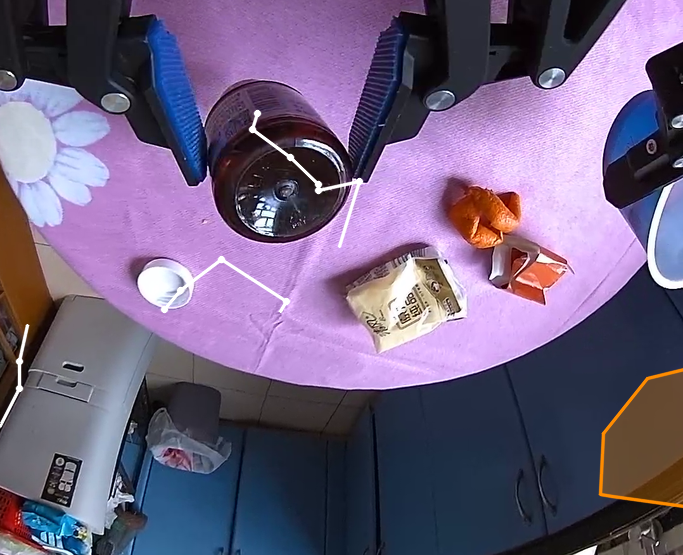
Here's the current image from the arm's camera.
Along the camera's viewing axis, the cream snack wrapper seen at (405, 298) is 261 millimeters out.
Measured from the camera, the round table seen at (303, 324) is 304 millimeters away.
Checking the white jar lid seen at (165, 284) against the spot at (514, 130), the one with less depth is the spot at (514, 130).
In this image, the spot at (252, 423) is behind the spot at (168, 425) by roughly 383 millimeters.
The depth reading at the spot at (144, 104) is 71 millimeters.
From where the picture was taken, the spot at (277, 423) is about 1631 millimeters away.
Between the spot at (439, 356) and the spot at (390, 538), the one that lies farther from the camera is the spot at (390, 538).
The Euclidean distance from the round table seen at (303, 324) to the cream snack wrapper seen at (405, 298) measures 87 millimeters.
